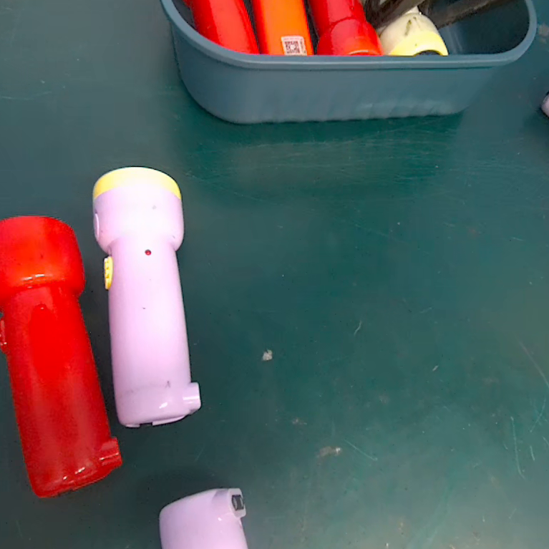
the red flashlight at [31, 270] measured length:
115mm.
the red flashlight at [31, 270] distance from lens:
214mm.
